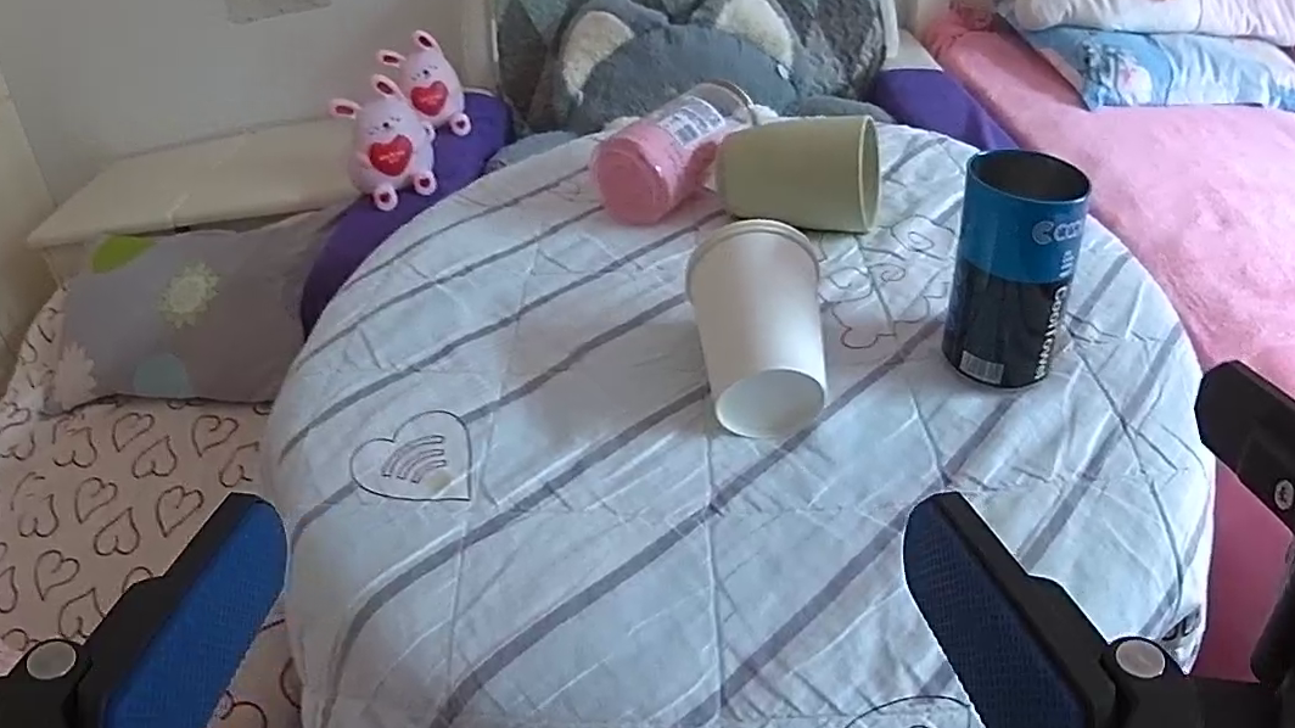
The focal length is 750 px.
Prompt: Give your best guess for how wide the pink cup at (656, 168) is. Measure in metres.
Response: For the pink cup at (656, 168), the width is 0.064 m.

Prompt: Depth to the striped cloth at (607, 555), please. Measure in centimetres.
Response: Seen from the camera, the striped cloth at (607, 555) lies at a depth of 30.8 cm.

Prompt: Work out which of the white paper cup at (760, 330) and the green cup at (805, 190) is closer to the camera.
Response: Between the white paper cup at (760, 330) and the green cup at (805, 190), the one closer to the camera is the white paper cup.

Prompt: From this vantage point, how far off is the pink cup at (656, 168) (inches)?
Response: The pink cup at (656, 168) lies at roughly 19.9 in from the camera.

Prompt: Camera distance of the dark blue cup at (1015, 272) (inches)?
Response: From the viewpoint of this photo, the dark blue cup at (1015, 272) is 12.3 in away.

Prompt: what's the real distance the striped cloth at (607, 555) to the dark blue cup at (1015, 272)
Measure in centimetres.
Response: Measured in 3D, the distance from the striped cloth at (607, 555) to the dark blue cup at (1015, 272) is 22.9 cm.

